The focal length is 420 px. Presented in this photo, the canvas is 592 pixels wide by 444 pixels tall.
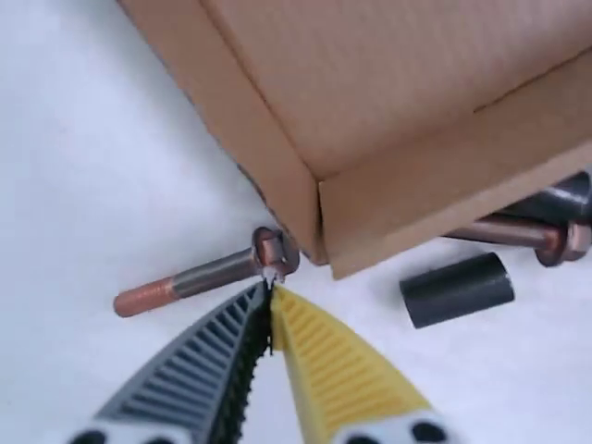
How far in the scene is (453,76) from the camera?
12.5 centimetres

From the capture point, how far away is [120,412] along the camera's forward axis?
0.257 feet

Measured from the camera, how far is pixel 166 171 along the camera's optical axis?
0.143m

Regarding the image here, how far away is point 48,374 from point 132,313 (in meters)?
0.070

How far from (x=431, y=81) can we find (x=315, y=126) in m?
0.037

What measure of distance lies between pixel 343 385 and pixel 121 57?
4.33 inches

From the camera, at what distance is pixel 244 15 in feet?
0.381

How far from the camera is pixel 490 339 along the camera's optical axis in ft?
0.603

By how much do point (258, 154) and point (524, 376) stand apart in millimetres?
172

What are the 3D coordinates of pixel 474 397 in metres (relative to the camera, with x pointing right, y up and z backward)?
(0.085, -0.084, -0.201)

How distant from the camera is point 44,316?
0.174m

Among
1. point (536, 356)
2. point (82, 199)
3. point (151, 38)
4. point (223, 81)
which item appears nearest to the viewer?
point (151, 38)

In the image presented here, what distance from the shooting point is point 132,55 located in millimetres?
124

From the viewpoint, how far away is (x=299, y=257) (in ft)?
0.518

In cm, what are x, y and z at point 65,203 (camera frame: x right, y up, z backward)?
(-8.2, 0.7, -14.9)

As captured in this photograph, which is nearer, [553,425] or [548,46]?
[548,46]

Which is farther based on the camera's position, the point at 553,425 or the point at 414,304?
the point at 553,425

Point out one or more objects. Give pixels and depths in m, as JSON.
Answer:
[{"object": "copper-tipped bolt", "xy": [200, 275], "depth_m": 0.149}, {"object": "black sleeve", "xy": [457, 289], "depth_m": 0.148}]
